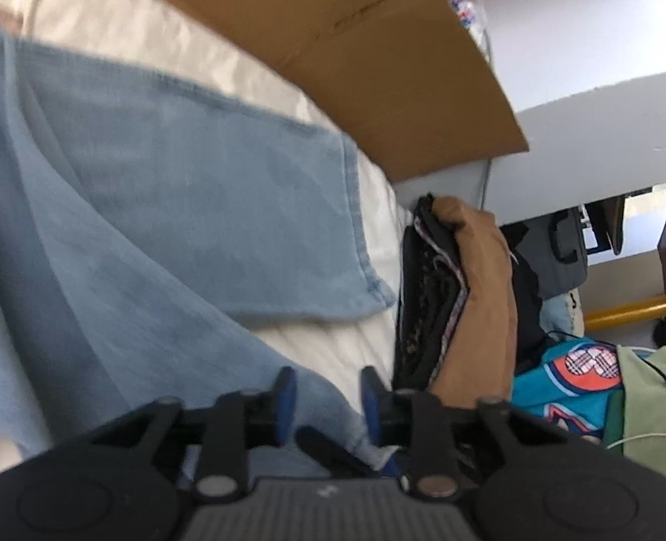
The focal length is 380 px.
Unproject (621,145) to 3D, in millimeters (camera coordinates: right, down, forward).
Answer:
(392, -177, 388)

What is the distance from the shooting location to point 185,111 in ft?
0.86

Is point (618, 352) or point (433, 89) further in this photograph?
point (618, 352)

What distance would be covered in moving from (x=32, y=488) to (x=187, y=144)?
257 mm

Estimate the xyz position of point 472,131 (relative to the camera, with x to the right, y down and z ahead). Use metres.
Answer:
(0.161, -0.162, 0.401)

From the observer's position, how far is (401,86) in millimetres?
372

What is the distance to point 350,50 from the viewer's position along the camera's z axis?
0.35 metres

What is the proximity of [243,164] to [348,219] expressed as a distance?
0.13 metres

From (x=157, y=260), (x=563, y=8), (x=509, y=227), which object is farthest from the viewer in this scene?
(x=509, y=227)

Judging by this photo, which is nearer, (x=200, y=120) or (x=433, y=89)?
(x=200, y=120)

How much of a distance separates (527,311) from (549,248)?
26.6cm

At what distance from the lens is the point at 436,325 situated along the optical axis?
37.8 cm

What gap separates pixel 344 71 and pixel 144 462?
40.0cm

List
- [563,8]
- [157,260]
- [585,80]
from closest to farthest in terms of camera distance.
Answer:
[157,260]
[585,80]
[563,8]

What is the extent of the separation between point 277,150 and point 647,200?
2.98 metres

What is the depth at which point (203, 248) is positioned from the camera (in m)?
0.25

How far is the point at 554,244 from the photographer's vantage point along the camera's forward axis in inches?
33.78

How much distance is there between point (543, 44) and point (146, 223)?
1.786 feet

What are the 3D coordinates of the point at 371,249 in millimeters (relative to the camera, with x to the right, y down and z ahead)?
(43, -23, 417)

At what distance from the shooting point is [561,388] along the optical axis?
0.51 metres

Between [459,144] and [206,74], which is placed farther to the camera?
[459,144]

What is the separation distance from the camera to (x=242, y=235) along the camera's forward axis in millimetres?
283

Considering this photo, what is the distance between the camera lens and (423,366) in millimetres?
372
